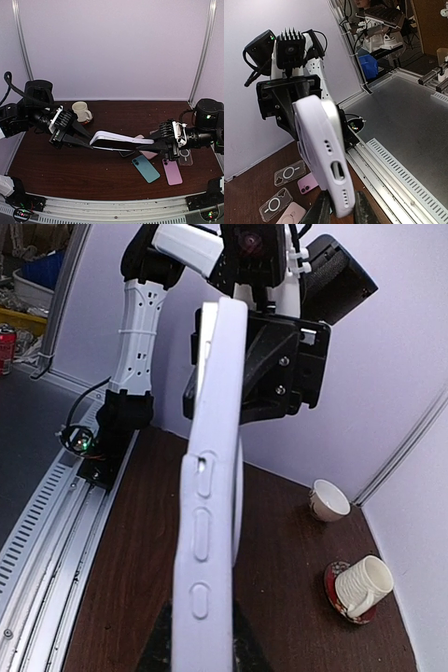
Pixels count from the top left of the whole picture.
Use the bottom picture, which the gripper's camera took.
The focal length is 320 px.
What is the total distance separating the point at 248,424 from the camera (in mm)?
807

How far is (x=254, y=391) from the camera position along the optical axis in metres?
0.209

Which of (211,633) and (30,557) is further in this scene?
(30,557)

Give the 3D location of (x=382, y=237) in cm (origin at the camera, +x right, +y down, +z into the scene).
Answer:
(36.3, -46.5, 54.2)

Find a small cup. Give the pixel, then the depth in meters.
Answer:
(329, 501), 0.782 meters

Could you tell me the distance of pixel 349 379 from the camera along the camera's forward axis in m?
0.749

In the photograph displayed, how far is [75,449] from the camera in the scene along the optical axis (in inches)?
21.64

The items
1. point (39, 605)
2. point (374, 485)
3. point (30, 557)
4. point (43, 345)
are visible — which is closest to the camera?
point (39, 605)

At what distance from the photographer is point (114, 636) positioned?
1.121 feet

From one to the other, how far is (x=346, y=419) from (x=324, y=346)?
666mm

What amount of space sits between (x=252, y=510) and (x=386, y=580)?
0.330m

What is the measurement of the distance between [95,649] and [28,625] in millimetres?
89

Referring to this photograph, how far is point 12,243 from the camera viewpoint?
82.0 cm

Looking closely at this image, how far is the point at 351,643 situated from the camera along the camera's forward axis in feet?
1.641

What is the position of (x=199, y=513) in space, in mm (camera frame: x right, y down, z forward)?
(-5, 14, 66)

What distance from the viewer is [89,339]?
2.203ft

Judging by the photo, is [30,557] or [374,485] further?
[374,485]

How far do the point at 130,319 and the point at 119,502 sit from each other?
0.308 m
